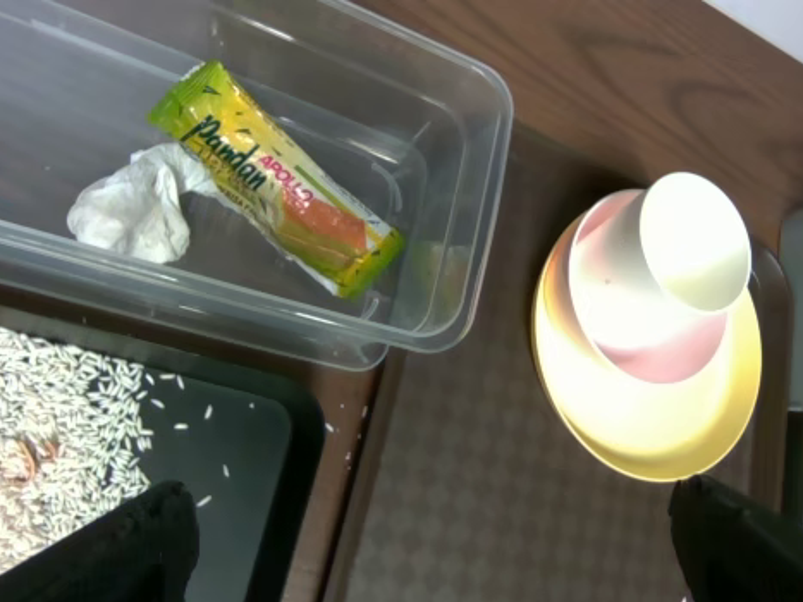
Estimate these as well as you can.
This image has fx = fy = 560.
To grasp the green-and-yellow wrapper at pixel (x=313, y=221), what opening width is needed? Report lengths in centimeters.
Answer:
4.4cm
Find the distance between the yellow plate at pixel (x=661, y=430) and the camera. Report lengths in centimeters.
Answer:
37.4cm
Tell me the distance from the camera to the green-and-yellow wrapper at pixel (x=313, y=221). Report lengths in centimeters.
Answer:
29.8cm
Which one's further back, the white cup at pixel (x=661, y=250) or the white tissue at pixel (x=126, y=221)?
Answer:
the white cup
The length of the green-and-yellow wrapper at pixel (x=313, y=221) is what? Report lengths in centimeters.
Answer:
13.3cm
